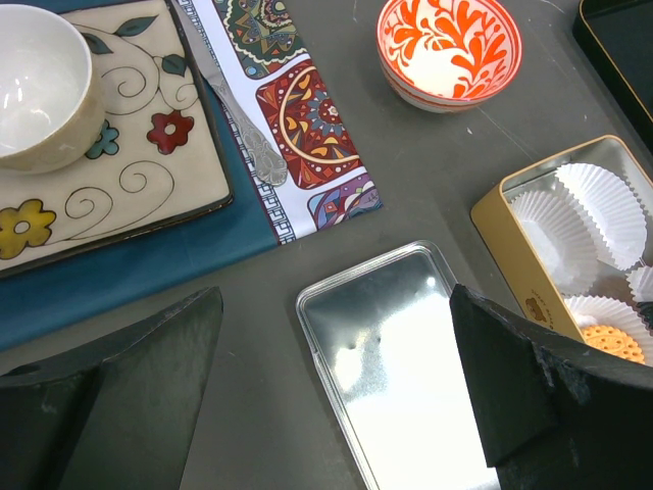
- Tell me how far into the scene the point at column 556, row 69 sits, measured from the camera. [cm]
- About 37.5 cm
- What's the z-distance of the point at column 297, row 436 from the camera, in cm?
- About 27.1 cm
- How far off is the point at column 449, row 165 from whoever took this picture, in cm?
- About 33.8 cm
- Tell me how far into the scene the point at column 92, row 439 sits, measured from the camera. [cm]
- About 7.3 cm
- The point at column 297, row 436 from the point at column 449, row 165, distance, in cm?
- About 24.3 cm
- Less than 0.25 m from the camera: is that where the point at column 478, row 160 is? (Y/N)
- N
